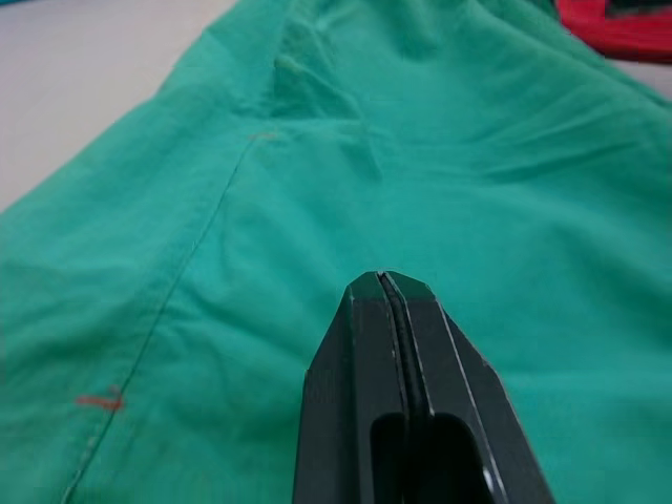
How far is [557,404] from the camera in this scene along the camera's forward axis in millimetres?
90

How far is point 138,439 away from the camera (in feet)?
0.269

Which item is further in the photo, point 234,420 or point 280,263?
point 280,263

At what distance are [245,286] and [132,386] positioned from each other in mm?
34

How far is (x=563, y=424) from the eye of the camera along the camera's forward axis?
0.087 m

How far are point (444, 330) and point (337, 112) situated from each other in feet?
0.432

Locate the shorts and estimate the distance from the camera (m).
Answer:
(315, 158), 0.149 m

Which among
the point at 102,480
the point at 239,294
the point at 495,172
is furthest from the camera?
the point at 495,172

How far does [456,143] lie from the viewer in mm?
165

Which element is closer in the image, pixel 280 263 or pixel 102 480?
pixel 102 480

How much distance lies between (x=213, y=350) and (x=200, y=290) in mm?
18

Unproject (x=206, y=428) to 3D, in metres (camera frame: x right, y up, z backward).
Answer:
(-0.026, -0.036, -0.082)

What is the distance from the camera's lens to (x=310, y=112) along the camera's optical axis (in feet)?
0.578

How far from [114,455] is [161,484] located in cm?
1.1

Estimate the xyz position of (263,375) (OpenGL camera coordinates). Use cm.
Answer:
(-1.6, -2.7, -8.9)

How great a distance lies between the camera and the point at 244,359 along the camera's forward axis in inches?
3.61

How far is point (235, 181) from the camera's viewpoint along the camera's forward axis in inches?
5.33

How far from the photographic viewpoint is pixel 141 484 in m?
0.073
